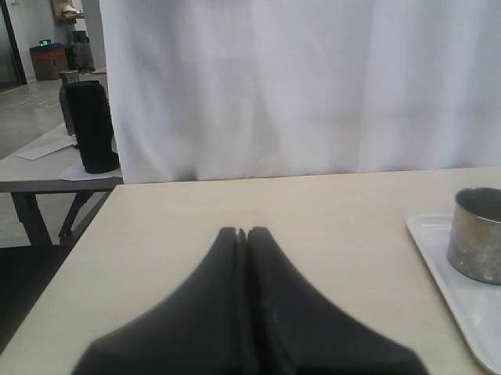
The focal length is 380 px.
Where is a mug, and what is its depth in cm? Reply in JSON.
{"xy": [473, 253], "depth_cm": 41.2}
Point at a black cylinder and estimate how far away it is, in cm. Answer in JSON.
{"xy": [88, 101], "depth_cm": 71.9}
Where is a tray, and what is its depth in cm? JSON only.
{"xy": [473, 301], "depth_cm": 39.0}
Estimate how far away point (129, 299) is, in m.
0.423
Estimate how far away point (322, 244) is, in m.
0.497
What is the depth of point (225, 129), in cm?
64.6
